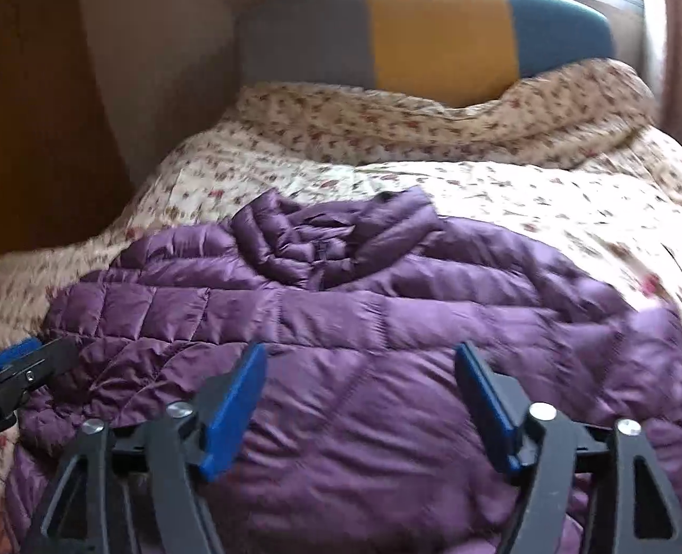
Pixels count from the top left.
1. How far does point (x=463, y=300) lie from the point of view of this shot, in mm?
199 millimeters.
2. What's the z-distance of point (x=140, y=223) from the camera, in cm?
43.6 centimeters.
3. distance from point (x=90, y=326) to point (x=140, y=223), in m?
0.314 meters.
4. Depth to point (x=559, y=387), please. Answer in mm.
138 millimeters.
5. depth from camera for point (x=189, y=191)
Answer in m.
0.493 meters.
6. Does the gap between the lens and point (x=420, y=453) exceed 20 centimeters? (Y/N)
N.
